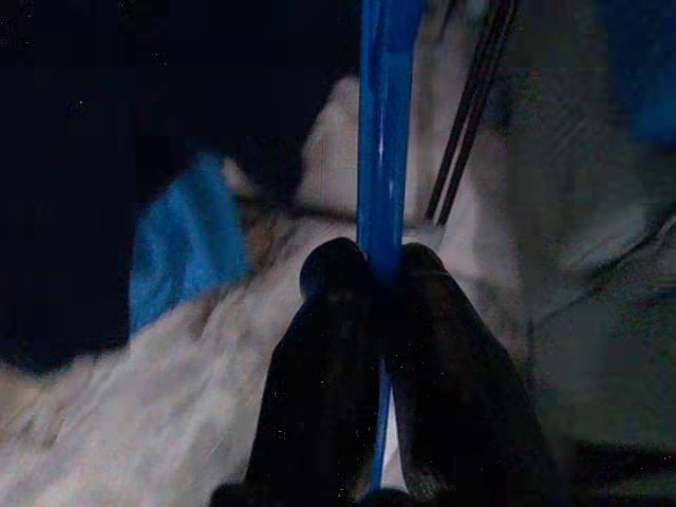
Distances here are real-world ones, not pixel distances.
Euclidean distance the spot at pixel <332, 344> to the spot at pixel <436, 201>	75.0 cm
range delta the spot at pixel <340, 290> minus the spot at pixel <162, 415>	-60.2 cm
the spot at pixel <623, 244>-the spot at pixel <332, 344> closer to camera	The spot at pixel <332, 344>
